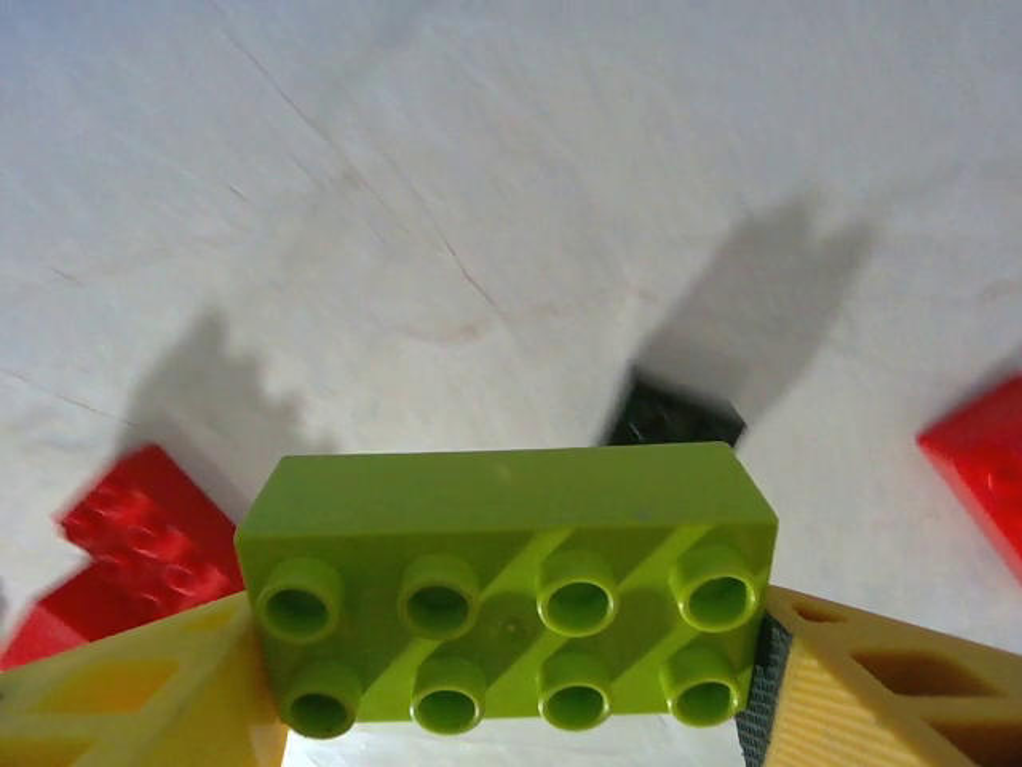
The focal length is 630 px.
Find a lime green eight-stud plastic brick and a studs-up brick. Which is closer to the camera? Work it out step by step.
Lime green eight-stud plastic brick: pixel (572, 587), depth ≈ 7.6 cm
Studs-up brick: pixel (974, 446), depth ≈ 15.6 cm
Depths: 7.6 < 15.6
Answer: lime green eight-stud plastic brick
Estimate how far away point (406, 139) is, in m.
0.171
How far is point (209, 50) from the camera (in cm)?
17.2
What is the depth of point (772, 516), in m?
0.074
